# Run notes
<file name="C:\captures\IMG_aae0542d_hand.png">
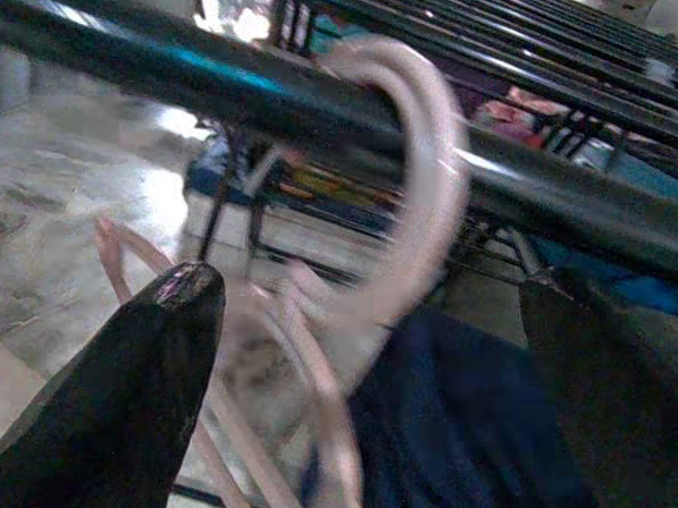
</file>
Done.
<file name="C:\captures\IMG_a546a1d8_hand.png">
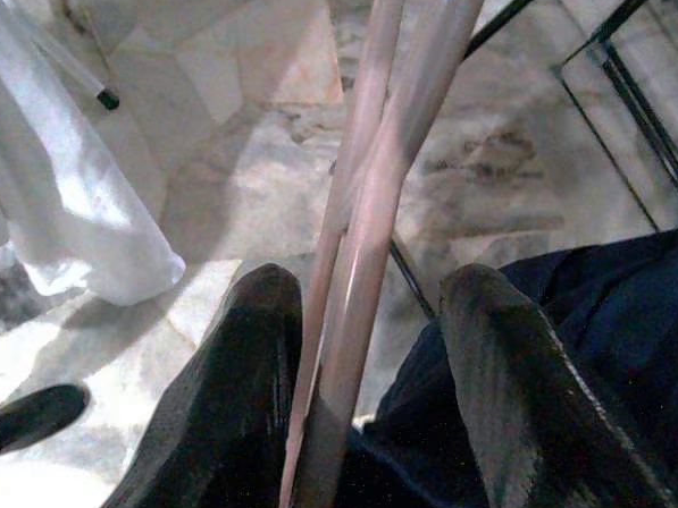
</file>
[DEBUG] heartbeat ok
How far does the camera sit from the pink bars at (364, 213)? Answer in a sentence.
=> The distance from the camera to the pink bars at (364, 213) is 8.3 cm.
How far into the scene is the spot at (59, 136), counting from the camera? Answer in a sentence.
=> In camera coordinates, the spot at (59, 136) has a depth of 37.2 cm.
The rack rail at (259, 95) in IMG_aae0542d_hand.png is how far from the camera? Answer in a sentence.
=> Seen from the camera, the rack rail at (259, 95) in IMG_aae0542d_hand.png lies at a depth of 9.5 cm.
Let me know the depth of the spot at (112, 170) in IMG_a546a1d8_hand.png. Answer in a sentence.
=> The spot at (112, 170) in IMG_a546a1d8_hand.png is at a depth of 44.7 cm.
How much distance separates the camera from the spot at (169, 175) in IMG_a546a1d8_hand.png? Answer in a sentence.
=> The z-distance from the camera to the spot at (169, 175) in IMG_a546a1d8_hand.png is 75.6 cm.
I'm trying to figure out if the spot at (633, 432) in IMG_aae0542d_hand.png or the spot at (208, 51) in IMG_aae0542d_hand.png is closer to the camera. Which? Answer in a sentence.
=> The nearer to the camera, of the spot at (633, 432) in IMG_aae0542d_hand.png and the spot at (208, 51) in IMG_aae0542d_hand.png, is the spot at (633, 432) in IMG_aae0542d_hand.png.
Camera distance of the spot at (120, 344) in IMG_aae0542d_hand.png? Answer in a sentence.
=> From where the picture was taken, the spot at (120, 344) in IMG_aae0542d_hand.png is about 6.4 cm away.
